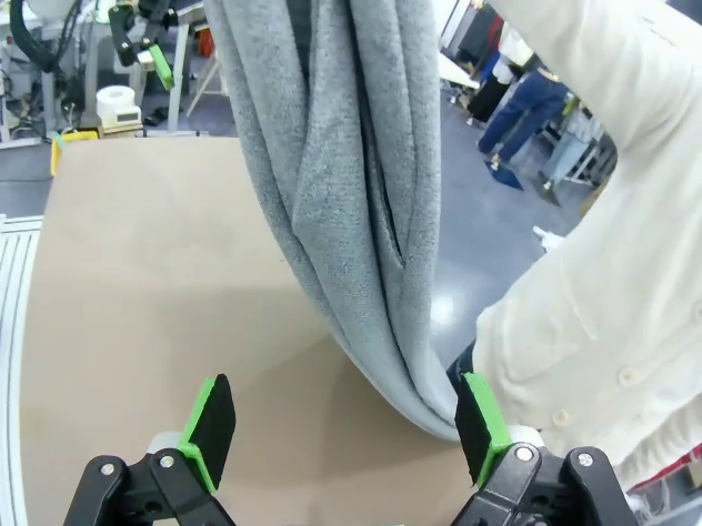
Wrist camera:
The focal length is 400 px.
Please report how much more distance separates the camera from point (483, 265) than from point (134, 141). Report lengths in inches. -> About 61.1 inches.
Please report how much more distance separates the camera from point (29, 87) than from point (169, 405). Report lengths in inches. -> About 54.3 inches.
Please report how much more distance separates the camera from point (499, 199) than from point (689, 233). Report lengths in inches. -> About 100.7 inches.
Estimate the camera's range to point (227, 173). Report lengths in inches. -> About 29.5 inches.
What's the spatial distance between point (689, 233) and point (227, 173), in inches? -> About 29.8 inches.
How far do you reckon point (29, 87) is from point (483, 265), in inches? -> About 122.3 inches.
